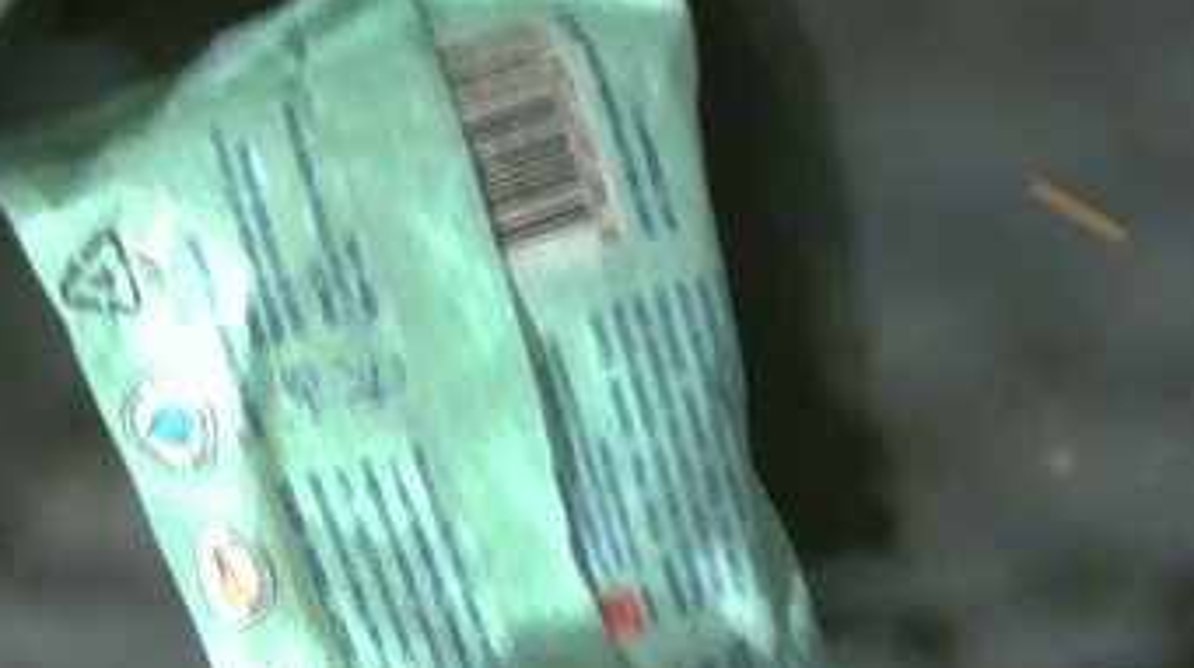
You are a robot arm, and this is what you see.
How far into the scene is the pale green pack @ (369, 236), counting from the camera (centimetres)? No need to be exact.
About 12cm

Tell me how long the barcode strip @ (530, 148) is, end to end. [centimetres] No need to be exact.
About 2cm

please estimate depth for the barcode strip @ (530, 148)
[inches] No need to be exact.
About 5in

